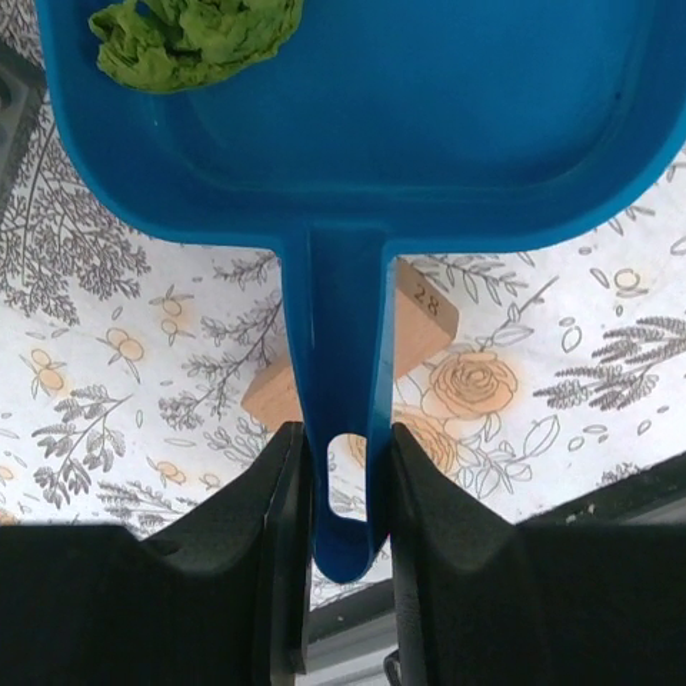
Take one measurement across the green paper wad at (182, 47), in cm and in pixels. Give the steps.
Real size ≈ 3.4 cm
Edge pixels: (99, 47), (280, 47)
Apparent size = 280 - 99 = 181 px
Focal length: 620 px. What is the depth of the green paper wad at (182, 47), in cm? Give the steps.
Depth = focal length * real size / apparent size = 620 * 3.4 / 181 = 11.6 cm
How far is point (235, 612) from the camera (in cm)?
5.4
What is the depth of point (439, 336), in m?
0.170
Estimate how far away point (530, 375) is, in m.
0.188
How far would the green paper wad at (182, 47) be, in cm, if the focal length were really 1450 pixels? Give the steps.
Depth = focal length * real size / apparent size = 1450 * 3.4 / 181 = 27.2 cm
